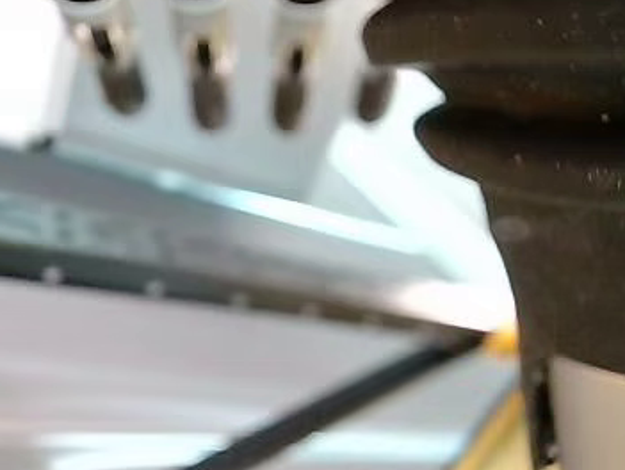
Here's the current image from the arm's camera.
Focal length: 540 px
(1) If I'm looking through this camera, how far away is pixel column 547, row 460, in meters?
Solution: About 0.113 meters from the camera.
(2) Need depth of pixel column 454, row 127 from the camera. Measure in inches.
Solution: About 3.2 inches.
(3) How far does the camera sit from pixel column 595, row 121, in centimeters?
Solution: I'd say 6.9 centimeters.
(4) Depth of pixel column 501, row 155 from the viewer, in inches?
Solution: I'd estimate 2.9 inches.
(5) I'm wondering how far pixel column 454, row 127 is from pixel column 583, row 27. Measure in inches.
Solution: It's about 1.0 inches.
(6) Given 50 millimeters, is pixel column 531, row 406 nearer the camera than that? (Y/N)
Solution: N
